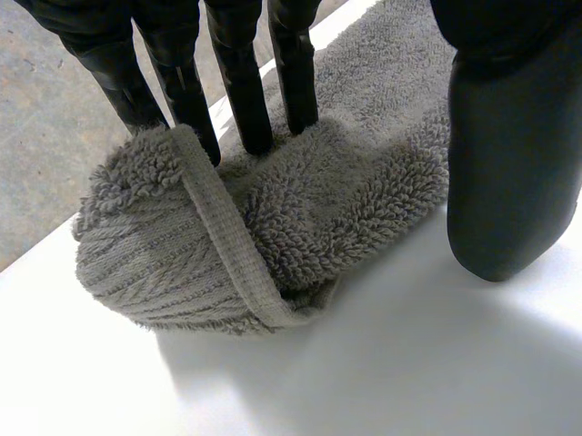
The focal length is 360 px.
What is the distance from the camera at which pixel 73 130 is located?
47.0 cm

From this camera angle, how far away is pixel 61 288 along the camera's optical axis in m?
0.28

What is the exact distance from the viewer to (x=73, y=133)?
0.47 meters

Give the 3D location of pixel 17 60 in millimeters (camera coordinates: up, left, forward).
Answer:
(193, 328, 424)

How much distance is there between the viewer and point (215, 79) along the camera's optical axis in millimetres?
537

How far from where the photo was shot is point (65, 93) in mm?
455

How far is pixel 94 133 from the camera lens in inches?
18.96

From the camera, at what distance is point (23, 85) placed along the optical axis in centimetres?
43.3

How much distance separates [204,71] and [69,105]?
18.7 centimetres

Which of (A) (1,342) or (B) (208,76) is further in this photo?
(B) (208,76)

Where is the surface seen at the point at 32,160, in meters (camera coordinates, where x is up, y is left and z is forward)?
(0.079, 0.335, 0.457)

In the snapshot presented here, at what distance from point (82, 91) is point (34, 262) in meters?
0.23

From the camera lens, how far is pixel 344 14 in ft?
1.72

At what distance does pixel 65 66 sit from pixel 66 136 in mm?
87

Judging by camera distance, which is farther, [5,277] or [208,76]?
[208,76]

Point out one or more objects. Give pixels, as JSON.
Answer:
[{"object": "towel", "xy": [274, 228]}]

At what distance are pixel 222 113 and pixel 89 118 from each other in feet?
0.59

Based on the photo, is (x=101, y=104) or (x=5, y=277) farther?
(x=101, y=104)
